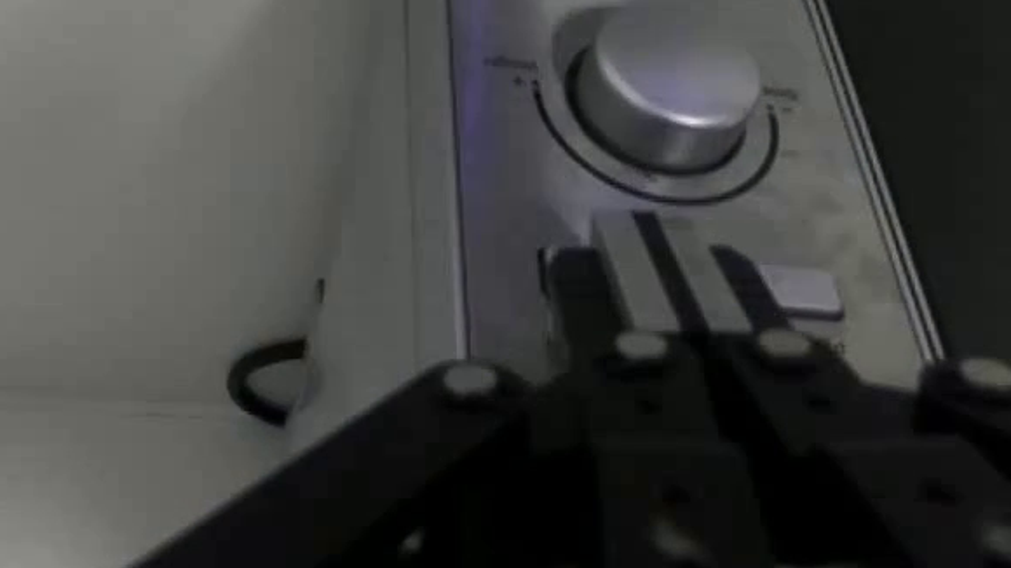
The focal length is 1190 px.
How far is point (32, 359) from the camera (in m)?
0.444
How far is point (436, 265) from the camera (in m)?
0.190
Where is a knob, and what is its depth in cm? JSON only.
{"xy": [670, 74], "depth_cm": 20.3}
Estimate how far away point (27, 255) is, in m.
0.390
